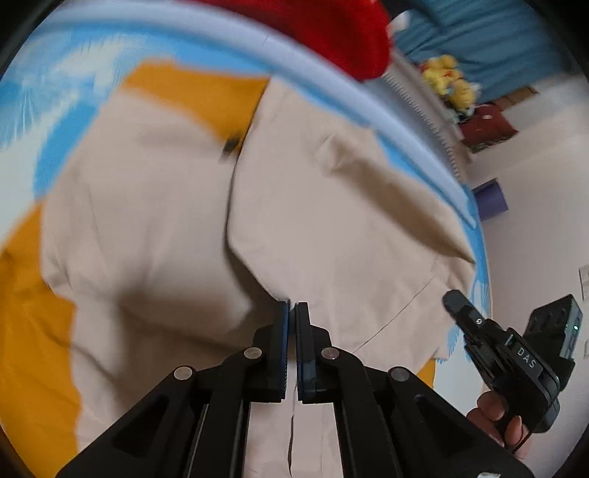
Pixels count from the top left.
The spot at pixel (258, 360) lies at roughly 7.4 centimeters from the camera.
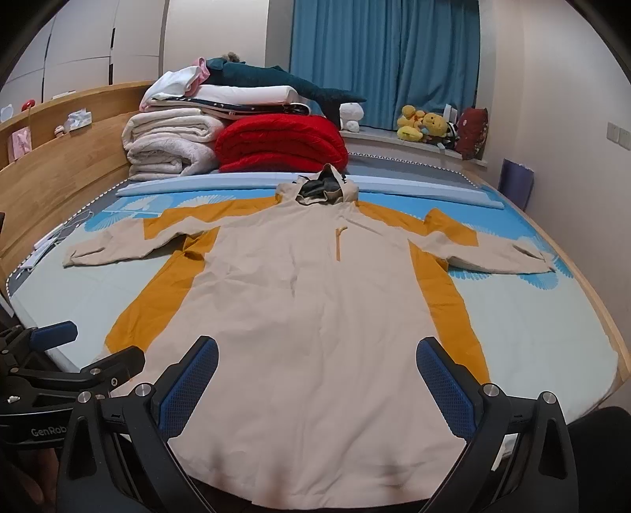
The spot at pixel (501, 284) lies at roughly 45.0 centimeters from the camera.
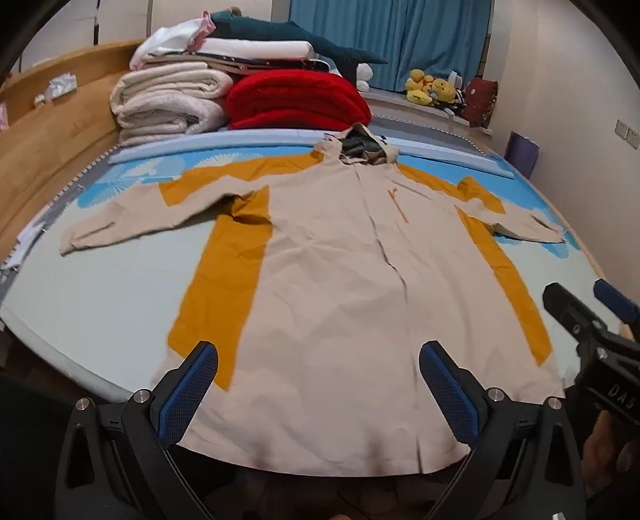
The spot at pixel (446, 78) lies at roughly 134.3 centimeters from the camera.
